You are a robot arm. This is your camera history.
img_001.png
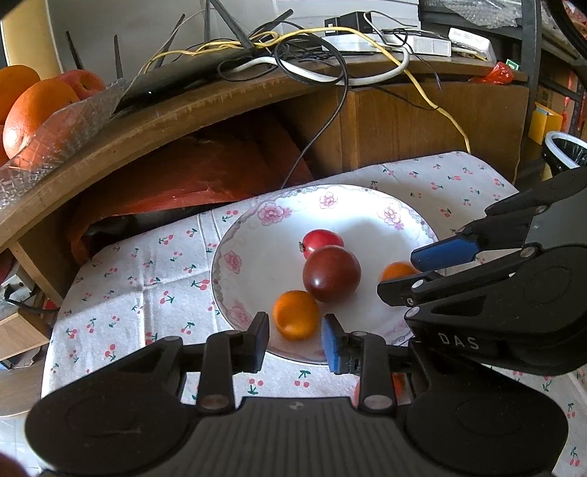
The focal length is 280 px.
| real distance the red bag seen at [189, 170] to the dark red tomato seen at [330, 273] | 218 mm |
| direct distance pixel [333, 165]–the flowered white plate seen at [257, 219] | 175 mm |
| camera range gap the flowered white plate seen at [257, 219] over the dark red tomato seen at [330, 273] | 74 mm |
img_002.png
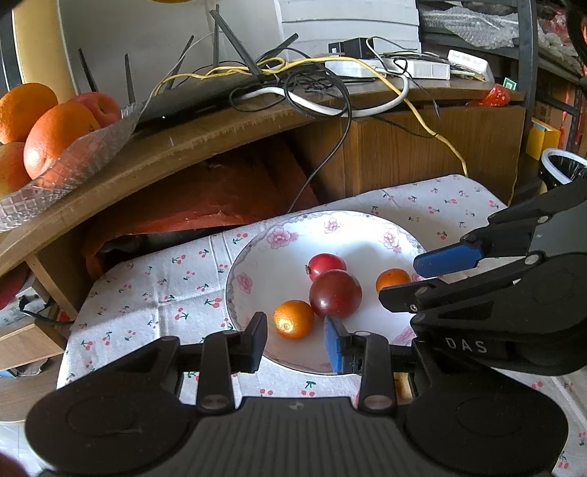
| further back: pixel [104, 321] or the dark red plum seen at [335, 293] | pixel [104, 321] |
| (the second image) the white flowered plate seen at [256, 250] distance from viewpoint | 273 mm |
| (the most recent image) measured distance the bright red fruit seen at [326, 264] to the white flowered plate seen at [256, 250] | 74 mm |
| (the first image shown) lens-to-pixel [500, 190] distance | 273 mm |
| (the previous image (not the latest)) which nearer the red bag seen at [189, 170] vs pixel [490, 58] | the red bag seen at [189, 170] |
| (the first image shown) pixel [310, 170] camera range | 436 mm |
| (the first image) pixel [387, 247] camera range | 233 mm |
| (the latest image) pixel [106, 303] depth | 266 mm |
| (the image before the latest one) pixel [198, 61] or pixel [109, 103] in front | pixel [109, 103] |
